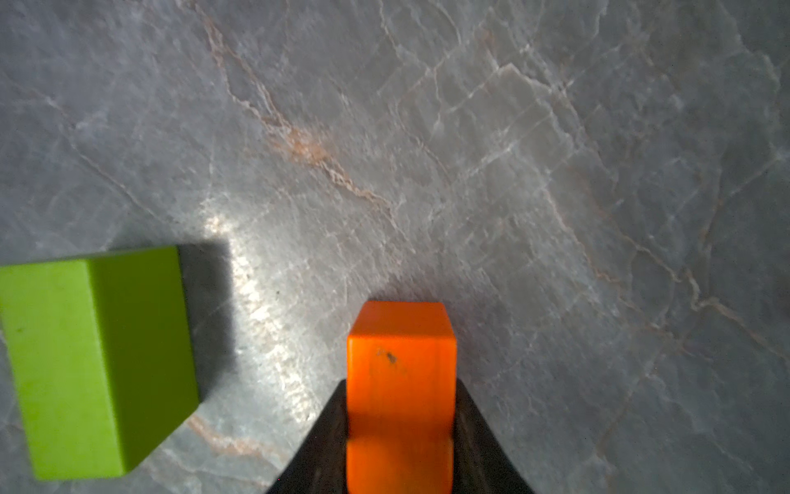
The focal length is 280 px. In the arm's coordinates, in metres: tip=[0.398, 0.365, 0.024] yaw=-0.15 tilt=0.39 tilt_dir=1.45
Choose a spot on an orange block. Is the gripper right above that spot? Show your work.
Orange block: at (399, 355)
Where the gripper would land: (397, 399)
Offset right in the image ≈ 0.001 m
Offset up in the image ≈ 0.023 m
Image right, in the arm's axes = (cos(yaw), sin(yaw)) = (cos(-0.15), sin(-0.15)) = (0.989, -0.149)
Image up, in the arm's axes = (-sin(yaw), cos(yaw)) = (0.149, 0.989)
Move = offset right × image right + offset up × image up = 0.001 × (0.989, -0.149) + 0.023 × (0.149, 0.989) = (0.004, 0.023) m
Target = tip + move = (0.398, 0.365) + (0.004, 0.023) = (0.402, 0.388) m
Distance to move = √(0.004² + 0.023²) = 0.023 m
Lined up (within 0.02 m)? 0.023 ≥ 0.02, so no
